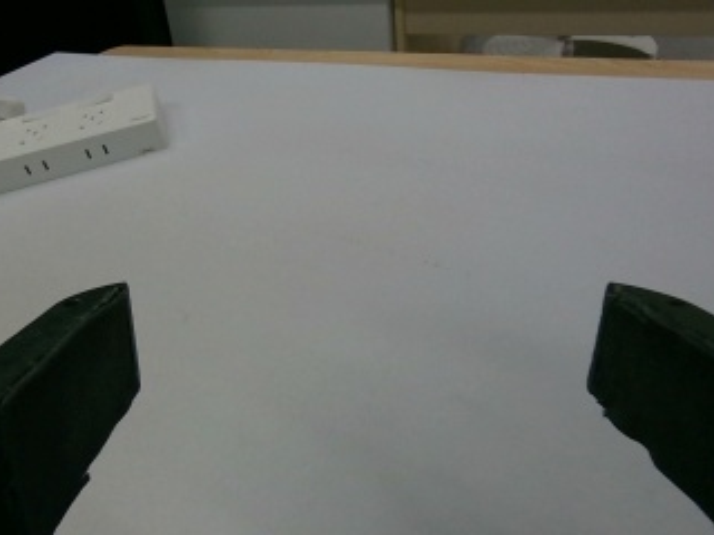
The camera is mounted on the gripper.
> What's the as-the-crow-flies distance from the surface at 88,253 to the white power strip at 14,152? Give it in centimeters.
13.4 cm
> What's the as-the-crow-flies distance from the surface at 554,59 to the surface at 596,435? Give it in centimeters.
40.1 cm
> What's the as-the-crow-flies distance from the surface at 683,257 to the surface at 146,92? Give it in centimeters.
38.0 cm
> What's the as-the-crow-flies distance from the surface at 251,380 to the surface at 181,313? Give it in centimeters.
5.5 cm
